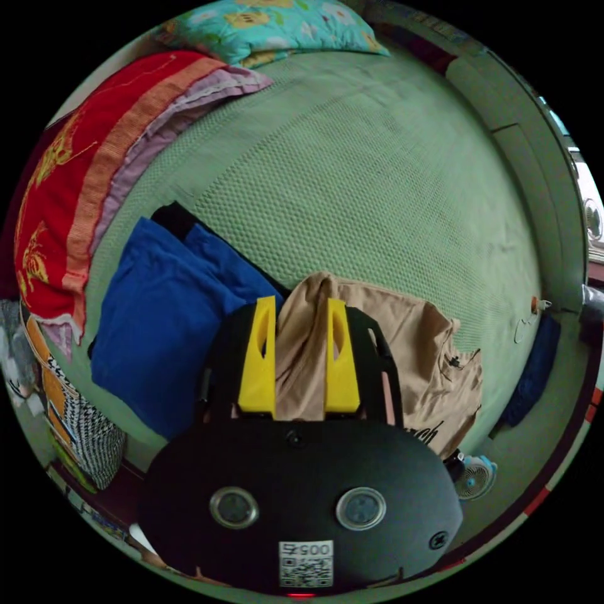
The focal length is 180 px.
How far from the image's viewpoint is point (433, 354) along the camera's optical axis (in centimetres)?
23.0

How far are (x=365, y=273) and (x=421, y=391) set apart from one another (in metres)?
0.241

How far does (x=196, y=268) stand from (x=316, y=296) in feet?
0.461

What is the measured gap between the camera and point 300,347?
7.95 inches

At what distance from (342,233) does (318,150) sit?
12.9 cm

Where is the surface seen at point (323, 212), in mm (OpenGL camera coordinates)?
(25, 117, -205)

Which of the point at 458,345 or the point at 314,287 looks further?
the point at 458,345

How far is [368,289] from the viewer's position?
0.212 m

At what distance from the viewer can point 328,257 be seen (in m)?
0.212

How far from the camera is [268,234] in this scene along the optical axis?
200 mm

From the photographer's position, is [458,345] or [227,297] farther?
[458,345]

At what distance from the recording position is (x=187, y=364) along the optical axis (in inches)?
7.02

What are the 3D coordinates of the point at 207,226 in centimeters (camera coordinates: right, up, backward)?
(-11.6, 9.5, -18.2)

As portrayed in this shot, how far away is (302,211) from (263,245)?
6.6 centimetres

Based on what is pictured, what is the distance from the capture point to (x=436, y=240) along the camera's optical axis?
9.17 inches

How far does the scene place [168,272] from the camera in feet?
0.528

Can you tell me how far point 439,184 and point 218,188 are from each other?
37.6 centimetres

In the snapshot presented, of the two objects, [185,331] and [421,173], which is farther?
[421,173]

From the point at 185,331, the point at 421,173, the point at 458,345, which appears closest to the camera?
the point at 185,331

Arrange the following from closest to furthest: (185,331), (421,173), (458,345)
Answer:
(185,331) → (421,173) → (458,345)

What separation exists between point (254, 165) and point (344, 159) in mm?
127

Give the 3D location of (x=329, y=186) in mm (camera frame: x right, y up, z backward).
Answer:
(35, 158, -201)

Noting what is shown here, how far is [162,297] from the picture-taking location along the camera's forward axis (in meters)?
0.162
